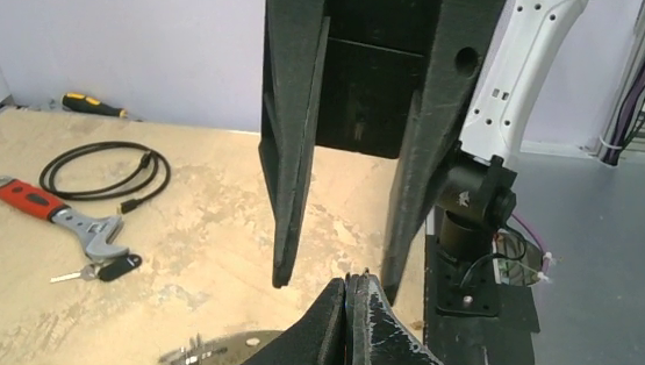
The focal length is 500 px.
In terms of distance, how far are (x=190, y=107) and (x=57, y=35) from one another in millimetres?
231

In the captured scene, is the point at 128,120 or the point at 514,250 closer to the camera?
the point at 514,250

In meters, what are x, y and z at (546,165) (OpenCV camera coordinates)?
(0.356, -0.027, 0.756)

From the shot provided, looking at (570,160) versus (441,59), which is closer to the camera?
(441,59)

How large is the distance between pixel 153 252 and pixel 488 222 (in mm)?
390

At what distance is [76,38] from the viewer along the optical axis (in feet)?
2.852

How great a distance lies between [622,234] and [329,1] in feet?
2.046

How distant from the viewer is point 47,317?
0.539 m

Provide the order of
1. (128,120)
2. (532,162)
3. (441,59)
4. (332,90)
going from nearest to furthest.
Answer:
1. (441,59)
2. (332,90)
3. (532,162)
4. (128,120)

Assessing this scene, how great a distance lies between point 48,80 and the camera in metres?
0.928

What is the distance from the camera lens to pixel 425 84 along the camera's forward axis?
5.99 inches

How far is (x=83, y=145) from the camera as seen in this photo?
0.801 meters

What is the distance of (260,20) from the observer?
78.2 centimetres

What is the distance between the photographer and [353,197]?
0.702 meters

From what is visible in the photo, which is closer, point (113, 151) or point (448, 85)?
point (448, 85)

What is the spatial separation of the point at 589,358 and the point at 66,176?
2.310ft

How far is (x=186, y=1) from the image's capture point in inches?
31.15

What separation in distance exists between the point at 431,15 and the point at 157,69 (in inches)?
30.92

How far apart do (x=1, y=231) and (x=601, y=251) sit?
2.436ft

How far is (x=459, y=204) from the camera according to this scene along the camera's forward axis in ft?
1.669

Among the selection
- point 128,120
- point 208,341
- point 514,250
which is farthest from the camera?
point 128,120

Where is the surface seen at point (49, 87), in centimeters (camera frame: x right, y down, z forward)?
(-47.3, -16.4, 93.7)

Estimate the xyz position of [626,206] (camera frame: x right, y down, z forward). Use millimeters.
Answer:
(439, 34, 670)
